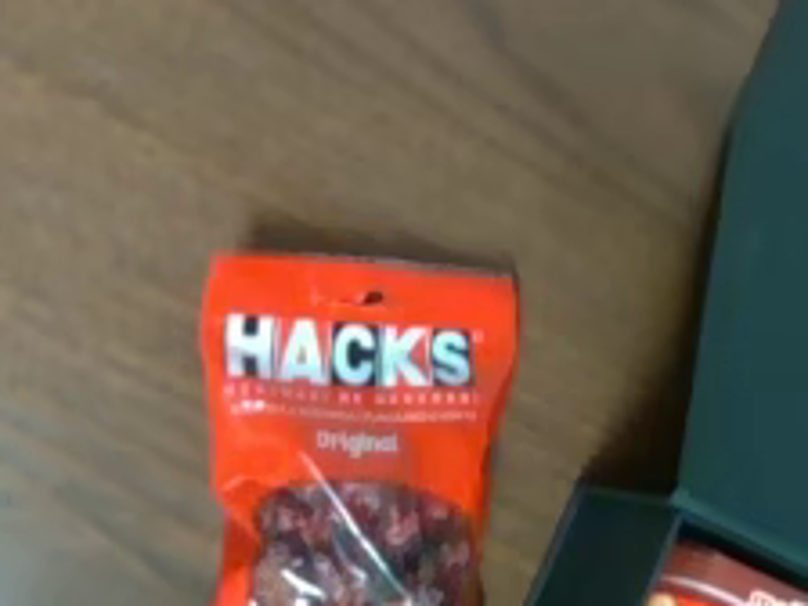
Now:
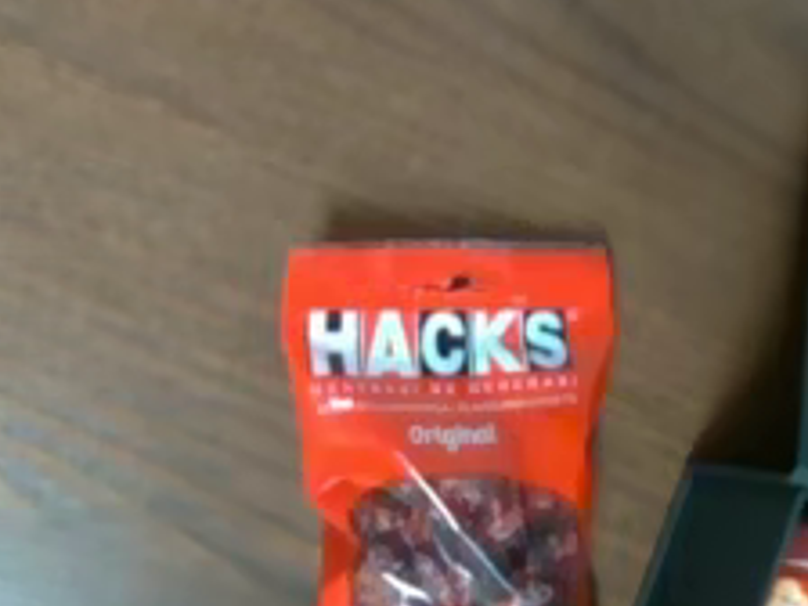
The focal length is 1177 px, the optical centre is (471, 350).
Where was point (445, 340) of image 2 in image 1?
[356, 352]
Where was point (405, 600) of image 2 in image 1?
[301, 597]
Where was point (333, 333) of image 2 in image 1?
[249, 337]
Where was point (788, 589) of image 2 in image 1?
[661, 603]
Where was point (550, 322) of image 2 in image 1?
[455, 342]
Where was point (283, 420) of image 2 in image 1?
[193, 417]
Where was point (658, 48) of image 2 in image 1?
[574, 94]
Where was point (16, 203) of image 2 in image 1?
out of view
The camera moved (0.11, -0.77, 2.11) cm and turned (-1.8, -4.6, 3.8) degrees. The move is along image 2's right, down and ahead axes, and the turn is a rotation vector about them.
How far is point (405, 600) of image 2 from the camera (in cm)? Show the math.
In image 1: (301, 597)
Lens distortion: small
Without the rotation = (301, 597) rotated by (1.8, 4.6, -3.8) degrees = (412, 564)
Parallax in y = 564 - 600 = -36 px
Pixels from centre = 564 - 350 = 214 px
Depth = (focal length × move down - pixels from centre × move ahead) / parallax = (1177 × (-0.77) - 214 × 2.11) / (-36) = (-906.29 - 451.54) / (-36) = -1357.83 / (-36) = 37.7 cm
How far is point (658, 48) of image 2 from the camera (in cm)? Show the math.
In image 1: (574, 94)
Lens distortion: small
Without the rotation = (574, 94) rotated by (1.8, 4.6, -3.8) degrees = (652, 43)
Parallax in x = 652 - 658 = -6 px, too small to triangulate
Estimated depth ≈ 43.0 cm
